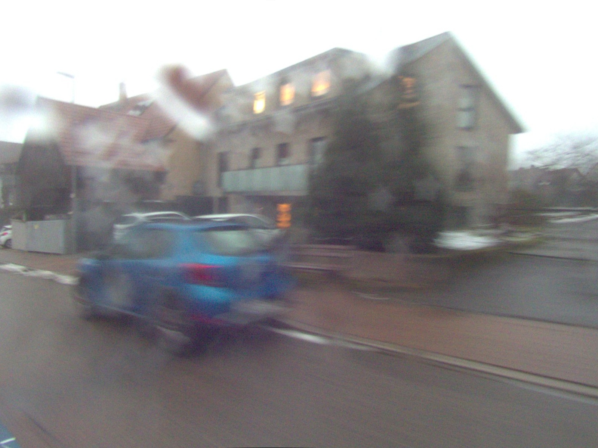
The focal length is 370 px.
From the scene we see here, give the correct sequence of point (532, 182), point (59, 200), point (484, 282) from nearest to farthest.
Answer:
point (484, 282) → point (532, 182) → point (59, 200)

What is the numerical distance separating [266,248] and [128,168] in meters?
17.1

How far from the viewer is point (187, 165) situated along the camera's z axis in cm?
2201

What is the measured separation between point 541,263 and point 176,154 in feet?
61.1

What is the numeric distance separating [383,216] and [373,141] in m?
2.20

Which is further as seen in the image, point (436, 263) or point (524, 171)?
point (524, 171)

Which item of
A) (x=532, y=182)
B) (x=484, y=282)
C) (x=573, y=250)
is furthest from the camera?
(x=532, y=182)

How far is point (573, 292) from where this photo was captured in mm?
6298

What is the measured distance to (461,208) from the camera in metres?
7.56

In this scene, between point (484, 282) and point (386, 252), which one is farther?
point (386, 252)

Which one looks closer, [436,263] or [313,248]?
[436,263]

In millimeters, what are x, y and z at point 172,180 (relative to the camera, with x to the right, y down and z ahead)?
(-7343, -2497, 21240)

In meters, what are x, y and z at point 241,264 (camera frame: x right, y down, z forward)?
(-0.69, 0.46, 4.39)

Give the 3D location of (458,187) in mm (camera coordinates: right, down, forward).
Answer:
(3020, -672, 7327)

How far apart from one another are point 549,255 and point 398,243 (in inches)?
145

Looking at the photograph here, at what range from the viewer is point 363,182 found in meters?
8.30

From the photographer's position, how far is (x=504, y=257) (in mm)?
8736

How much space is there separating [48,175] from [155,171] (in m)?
5.43

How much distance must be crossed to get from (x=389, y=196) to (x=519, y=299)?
2.80 meters

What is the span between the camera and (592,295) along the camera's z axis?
6.06 metres

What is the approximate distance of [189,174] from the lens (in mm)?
22246

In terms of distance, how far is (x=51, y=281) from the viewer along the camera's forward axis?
401 inches

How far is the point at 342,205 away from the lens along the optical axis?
28.3 feet
